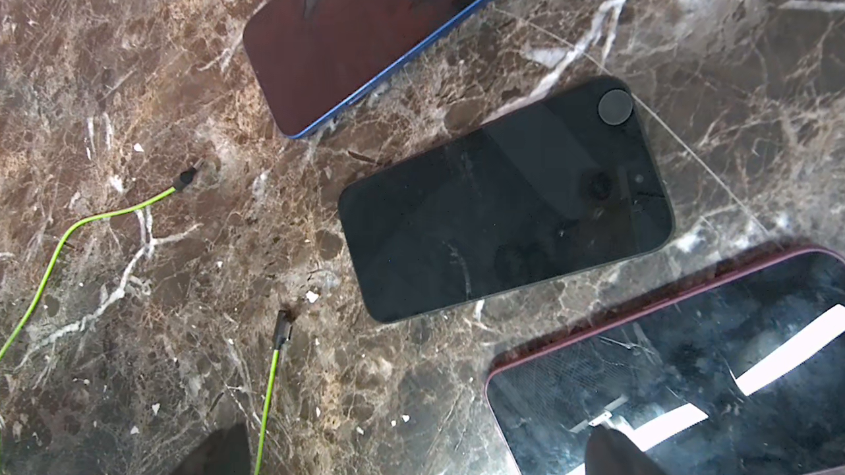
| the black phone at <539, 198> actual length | 14.6cm |
